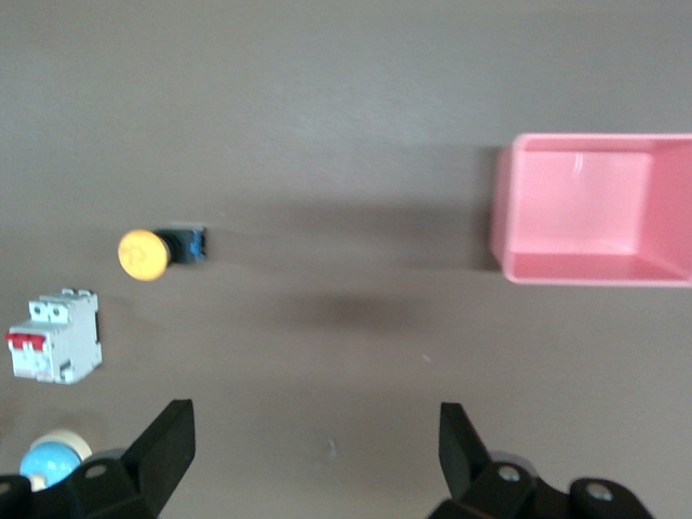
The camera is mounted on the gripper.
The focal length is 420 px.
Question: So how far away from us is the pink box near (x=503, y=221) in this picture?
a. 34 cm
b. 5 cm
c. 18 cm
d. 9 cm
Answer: a

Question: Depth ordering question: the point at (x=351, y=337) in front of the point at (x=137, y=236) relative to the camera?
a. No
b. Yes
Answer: a

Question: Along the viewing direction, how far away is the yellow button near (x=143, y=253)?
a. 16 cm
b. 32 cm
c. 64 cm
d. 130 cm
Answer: b

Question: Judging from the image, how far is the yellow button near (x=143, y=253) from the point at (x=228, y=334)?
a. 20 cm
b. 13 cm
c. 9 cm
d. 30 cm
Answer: b

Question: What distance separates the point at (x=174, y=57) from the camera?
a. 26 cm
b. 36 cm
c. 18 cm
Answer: b

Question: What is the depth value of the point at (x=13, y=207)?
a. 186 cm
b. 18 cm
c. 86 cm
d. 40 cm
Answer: d

